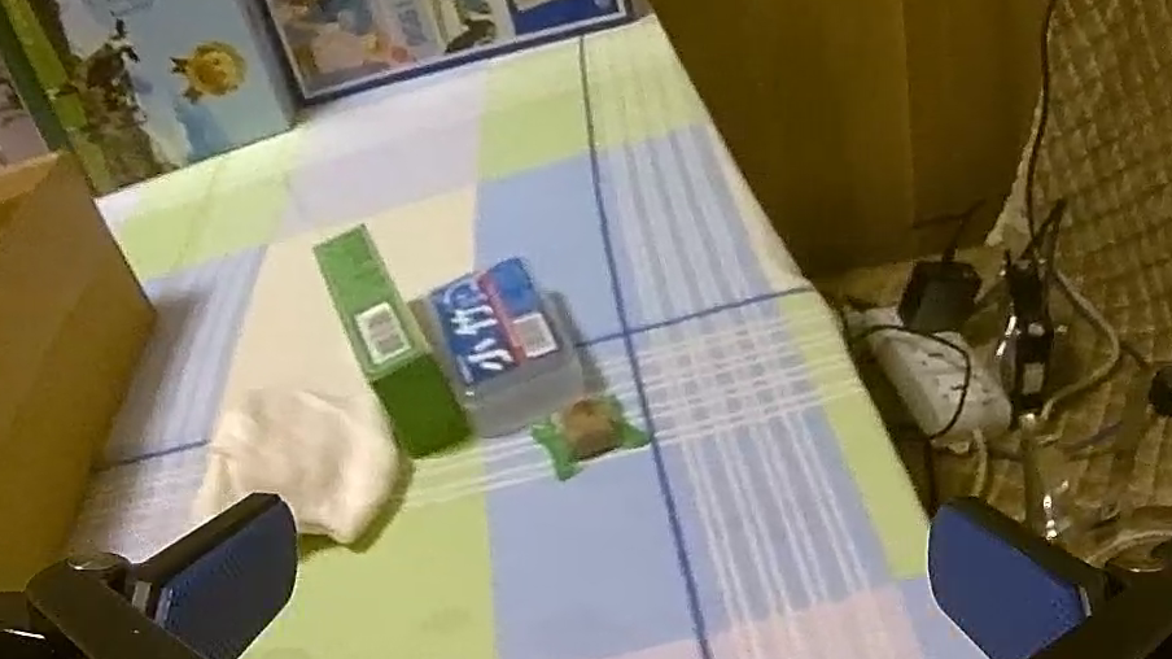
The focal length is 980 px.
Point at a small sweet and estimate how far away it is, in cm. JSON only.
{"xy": [584, 430], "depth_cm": 41.0}
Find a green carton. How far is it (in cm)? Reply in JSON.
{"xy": [424, 413], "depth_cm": 42.2}
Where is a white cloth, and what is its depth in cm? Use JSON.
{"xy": [324, 453], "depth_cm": 41.1}
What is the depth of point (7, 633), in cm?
7.1
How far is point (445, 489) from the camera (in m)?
0.417
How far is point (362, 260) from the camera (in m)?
0.467
